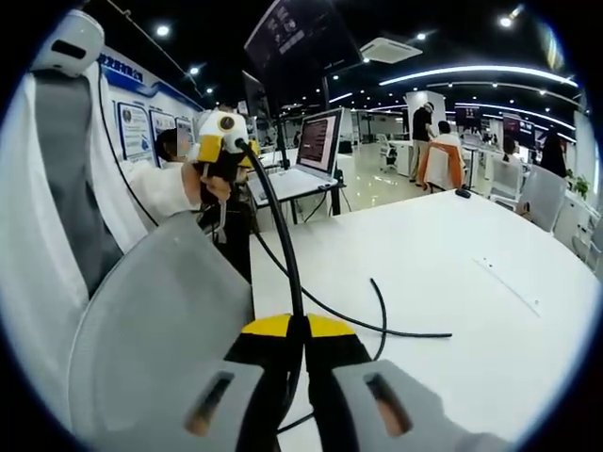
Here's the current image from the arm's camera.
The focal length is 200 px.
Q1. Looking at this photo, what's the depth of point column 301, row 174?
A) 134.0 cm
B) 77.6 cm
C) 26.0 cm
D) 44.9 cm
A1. B

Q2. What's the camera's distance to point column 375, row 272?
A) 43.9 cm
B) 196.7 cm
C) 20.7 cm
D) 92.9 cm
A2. A

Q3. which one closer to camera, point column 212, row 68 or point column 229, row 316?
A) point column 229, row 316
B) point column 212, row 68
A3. A

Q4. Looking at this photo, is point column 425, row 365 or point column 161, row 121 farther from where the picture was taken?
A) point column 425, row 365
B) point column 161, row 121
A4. B

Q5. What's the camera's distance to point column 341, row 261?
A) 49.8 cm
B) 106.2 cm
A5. A

